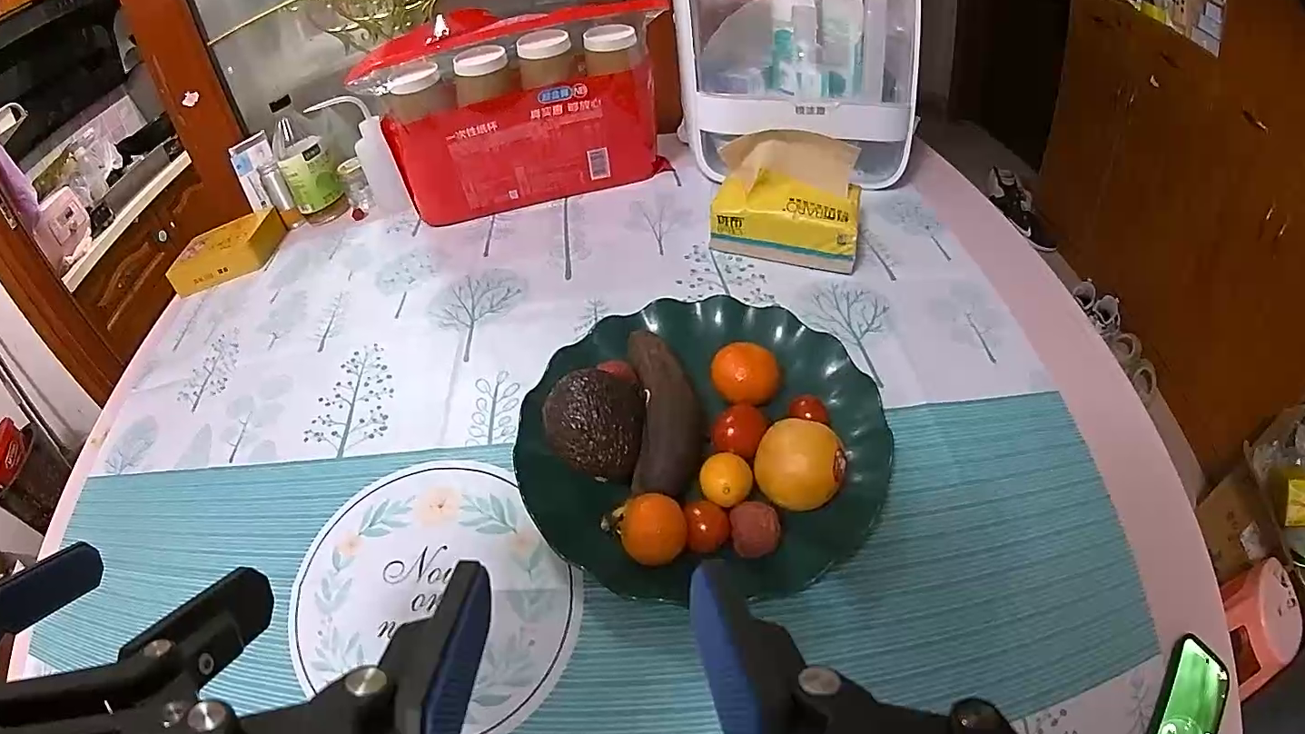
(1) After a 90-degree clockwise rotation of the image, is the dark avocado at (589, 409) positioned below or above the yellow tissue pack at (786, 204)?
Solution: Above.
(2) If the robot must push one through a tight opening, which is the safer choice, the yellow tissue pack or the dark avocado?
Solution: The dark avocado.
(3) From a fixed spot the same distance from both, which of the yellow tissue pack or the dark avocado would need more zoom to fill the frame?
Solution: The dark avocado.
(4) To pass between the dark avocado and the yellow tissue pack without going around either, which side of the dark avocado should the fingers skim past, left or right?
Solution: Right.
